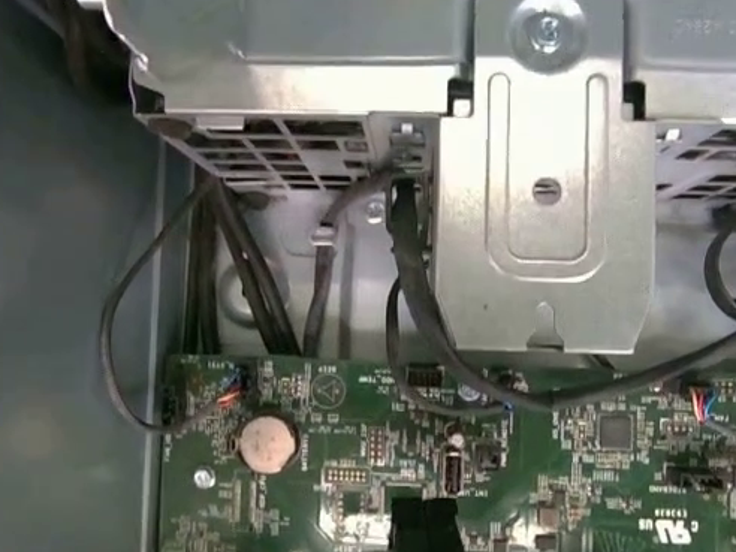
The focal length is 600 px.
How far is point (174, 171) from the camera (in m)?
0.217
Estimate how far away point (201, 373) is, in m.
0.216
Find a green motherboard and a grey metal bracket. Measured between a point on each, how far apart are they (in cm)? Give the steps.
Green motherboard: pixel (620, 485), depth ≈ 20.8 cm
Grey metal bracket: pixel (546, 174), depth ≈ 13.2 cm
Offset in the image plane ≈ 10.6 cm
Depth offset = 20.8 - 13.2 = 7.6 cm
Distance = sqrt(offset in the image plane^2 + depth offset^2) = sqrt(10.6^2 + 7.6^2) = 13.0 cm
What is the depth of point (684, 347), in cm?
22.2
